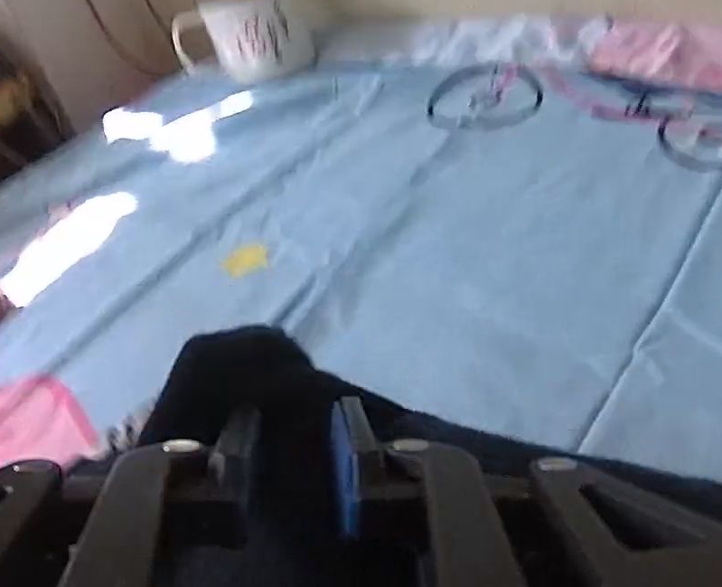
depth to the point at (525, 53): 45.9 cm
pixel of the sheet: (488, 240)
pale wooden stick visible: false
closest to lens, the point at (152, 248) or the point at (293, 298): the point at (293, 298)
